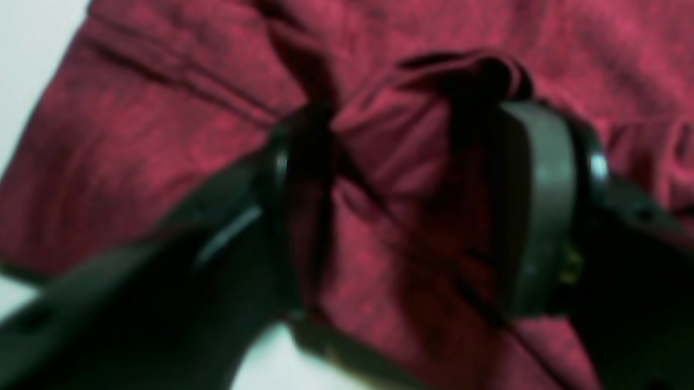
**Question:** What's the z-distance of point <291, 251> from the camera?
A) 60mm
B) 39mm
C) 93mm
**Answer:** C

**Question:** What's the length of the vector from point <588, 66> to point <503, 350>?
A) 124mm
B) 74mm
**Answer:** B

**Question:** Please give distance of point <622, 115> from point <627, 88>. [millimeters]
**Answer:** 7mm.

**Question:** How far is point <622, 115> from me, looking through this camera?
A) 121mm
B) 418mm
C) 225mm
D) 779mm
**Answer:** A

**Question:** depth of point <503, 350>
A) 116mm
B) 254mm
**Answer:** A

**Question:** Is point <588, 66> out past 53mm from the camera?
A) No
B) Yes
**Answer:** B

